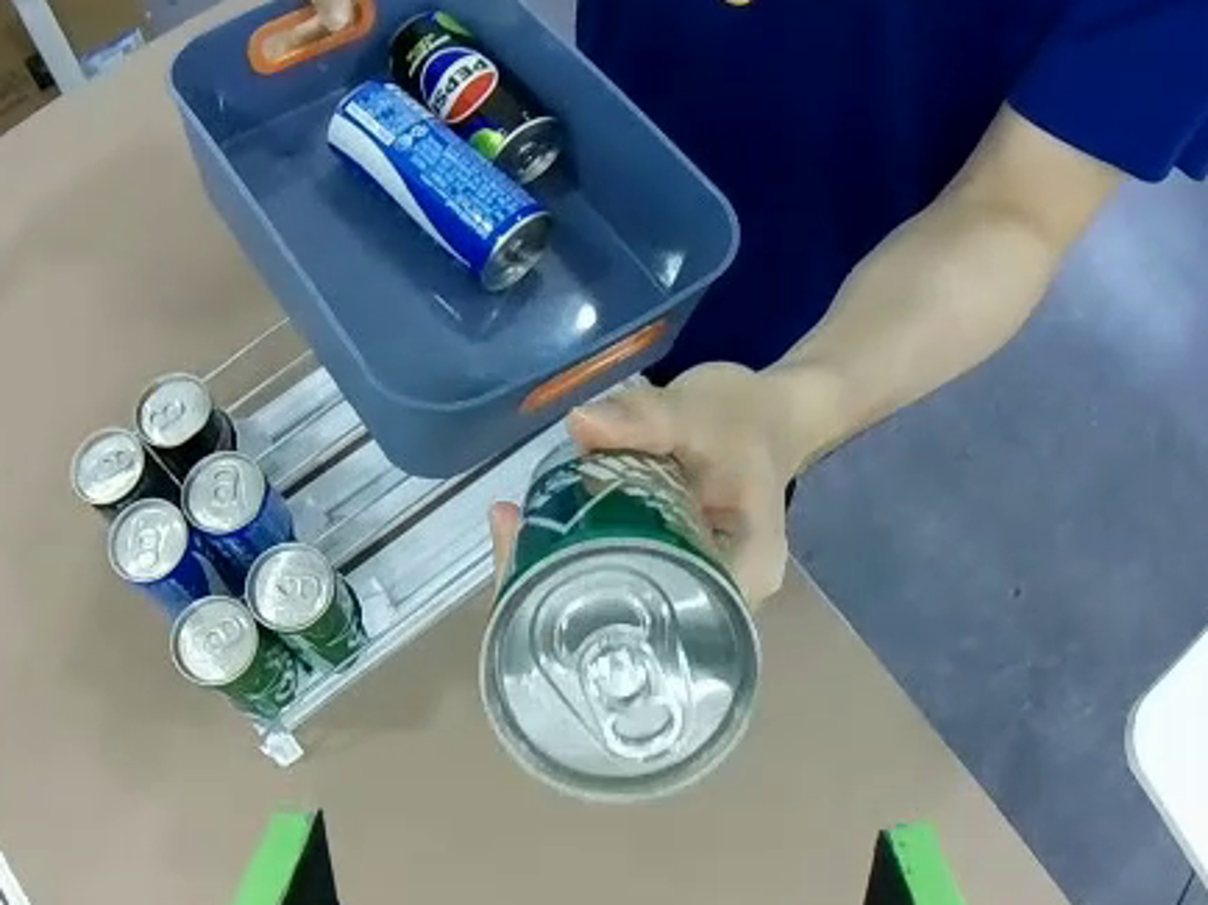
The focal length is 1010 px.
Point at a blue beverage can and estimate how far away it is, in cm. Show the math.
Pixel: (235, 510)
Endpoints: (204, 538), (272, 489)
Span in pixels = √((272 - 204)² + (538 - 489)²) = 84 px
Physical span ≈ 4.9 cm
Distance = focal length × physical span / span in pixels = 1010 × 4.9 / 84 = 58.9 cm
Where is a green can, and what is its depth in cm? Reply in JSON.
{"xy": [224, 652], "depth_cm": 53.6}
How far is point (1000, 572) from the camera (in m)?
1.668
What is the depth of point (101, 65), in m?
1.768
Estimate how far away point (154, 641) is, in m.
0.680
